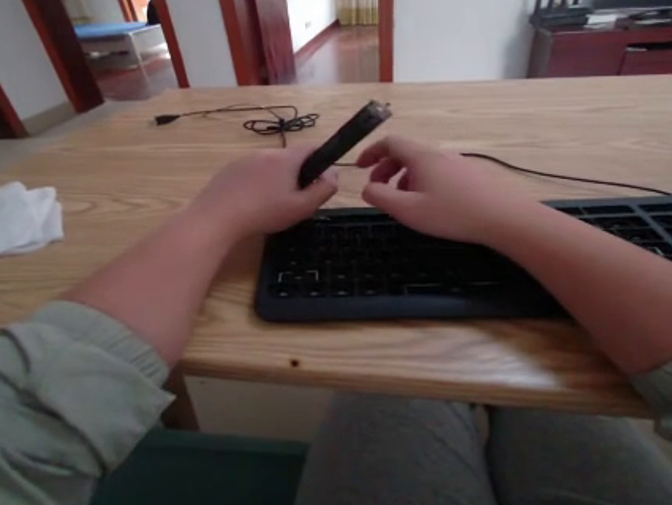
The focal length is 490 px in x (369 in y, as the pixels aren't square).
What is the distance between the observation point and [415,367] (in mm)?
303

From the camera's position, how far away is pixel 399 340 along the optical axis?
1.041 feet

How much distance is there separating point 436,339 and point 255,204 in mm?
164

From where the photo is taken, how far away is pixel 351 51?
17.690 ft

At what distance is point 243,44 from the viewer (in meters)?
2.55

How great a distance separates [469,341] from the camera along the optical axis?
31.4cm

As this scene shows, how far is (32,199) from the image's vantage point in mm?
477

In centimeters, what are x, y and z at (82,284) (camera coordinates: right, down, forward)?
(-15.5, 2.6, 29.5)

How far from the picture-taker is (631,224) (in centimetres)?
39.2

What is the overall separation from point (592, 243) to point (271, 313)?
0.20 meters

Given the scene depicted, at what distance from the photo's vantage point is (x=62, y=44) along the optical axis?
2537 mm

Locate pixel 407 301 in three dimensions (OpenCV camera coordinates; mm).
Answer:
(46, 41, 336)

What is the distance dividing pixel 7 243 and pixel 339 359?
33.4 centimetres

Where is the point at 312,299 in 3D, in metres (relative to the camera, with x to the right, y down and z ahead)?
(-0.017, 0.040, 0.339)

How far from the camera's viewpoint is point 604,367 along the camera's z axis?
0.977 ft
